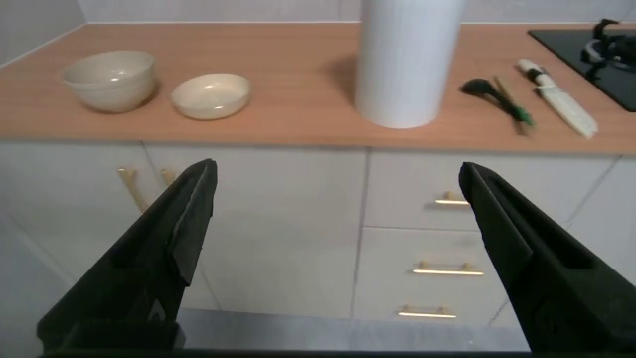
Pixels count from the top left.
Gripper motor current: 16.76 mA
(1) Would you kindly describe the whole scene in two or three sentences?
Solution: This is a kitchen counter above pale cabinets and drawers, seen from between two dark gripper fingers. On the counter are two light bowls, a tall white cylinder and a few slim items, including a dark one and a white one. A black hob is partly visible at the right edge.
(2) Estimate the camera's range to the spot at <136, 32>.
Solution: 89.8cm
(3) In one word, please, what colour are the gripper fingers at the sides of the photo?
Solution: Black
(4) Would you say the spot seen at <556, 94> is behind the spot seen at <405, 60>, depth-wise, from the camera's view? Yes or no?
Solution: yes
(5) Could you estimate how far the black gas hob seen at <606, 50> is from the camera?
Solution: 70.3cm
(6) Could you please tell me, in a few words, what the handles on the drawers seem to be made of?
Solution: Metal, by the look of it
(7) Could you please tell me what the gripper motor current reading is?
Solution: The gripper motor current is 16.76 mA.
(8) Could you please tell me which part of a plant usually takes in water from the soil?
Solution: The roots
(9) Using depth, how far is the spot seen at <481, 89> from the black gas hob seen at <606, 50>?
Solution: 38.4cm
